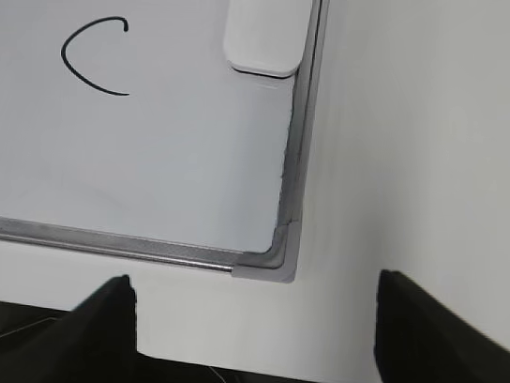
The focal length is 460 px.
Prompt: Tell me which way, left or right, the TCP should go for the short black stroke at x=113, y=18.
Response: Left, that's it.

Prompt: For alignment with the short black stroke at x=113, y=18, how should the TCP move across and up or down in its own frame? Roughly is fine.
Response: Go 0.11 m left and 0.06 m up.

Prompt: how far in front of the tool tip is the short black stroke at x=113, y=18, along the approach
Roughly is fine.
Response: 0.32 m forward.

